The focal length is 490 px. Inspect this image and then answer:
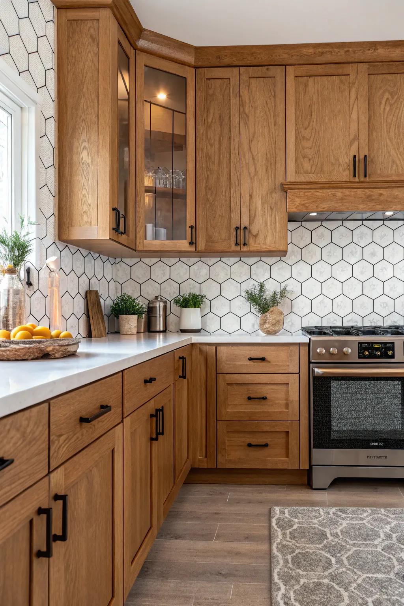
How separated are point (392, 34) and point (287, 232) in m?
1.28

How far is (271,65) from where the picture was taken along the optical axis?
299cm

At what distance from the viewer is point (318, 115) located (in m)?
2.98

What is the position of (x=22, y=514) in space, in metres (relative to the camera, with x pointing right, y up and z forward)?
(-0.31, -0.37, 0.84)

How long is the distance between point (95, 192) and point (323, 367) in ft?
5.14

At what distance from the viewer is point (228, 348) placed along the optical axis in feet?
9.32

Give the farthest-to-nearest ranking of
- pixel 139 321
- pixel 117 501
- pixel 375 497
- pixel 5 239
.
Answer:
pixel 139 321, pixel 375 497, pixel 5 239, pixel 117 501

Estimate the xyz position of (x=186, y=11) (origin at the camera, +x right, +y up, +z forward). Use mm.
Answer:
(-83, 1547, 2576)

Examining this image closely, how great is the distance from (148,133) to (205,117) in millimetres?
388

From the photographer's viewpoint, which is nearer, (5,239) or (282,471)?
(5,239)

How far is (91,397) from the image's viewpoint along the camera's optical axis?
47.6 inches

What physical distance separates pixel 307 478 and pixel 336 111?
87.2 inches

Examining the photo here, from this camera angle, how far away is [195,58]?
2984 millimetres

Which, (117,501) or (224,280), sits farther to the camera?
(224,280)

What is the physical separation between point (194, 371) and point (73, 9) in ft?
6.49

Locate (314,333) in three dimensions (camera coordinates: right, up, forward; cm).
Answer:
(65, -18, 282)

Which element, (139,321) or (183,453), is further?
(139,321)

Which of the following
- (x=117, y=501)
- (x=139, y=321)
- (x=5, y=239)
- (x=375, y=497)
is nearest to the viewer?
(x=117, y=501)

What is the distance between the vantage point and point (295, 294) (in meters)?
3.35

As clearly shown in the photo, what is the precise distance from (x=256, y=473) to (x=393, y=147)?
2.13m

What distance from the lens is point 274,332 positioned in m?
3.12

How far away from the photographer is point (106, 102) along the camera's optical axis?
2.33 metres

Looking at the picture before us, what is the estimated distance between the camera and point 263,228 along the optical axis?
118 inches
